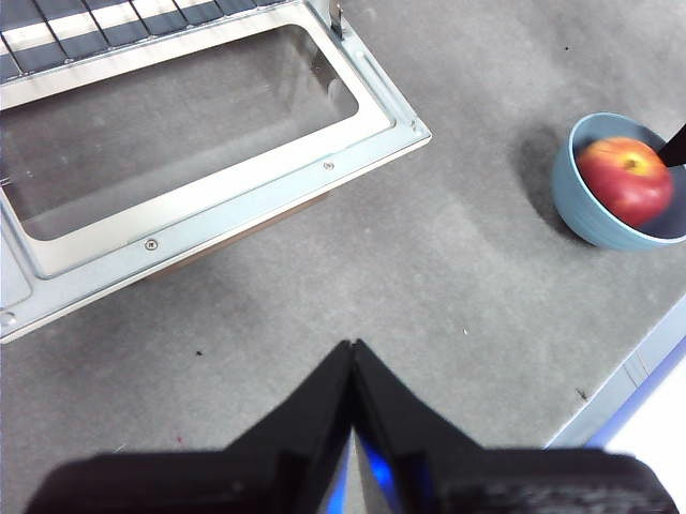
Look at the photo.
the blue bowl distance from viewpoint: 14.6 inches
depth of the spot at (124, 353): 11.4 inches
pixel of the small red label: not in this picture
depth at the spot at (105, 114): 13.6 inches
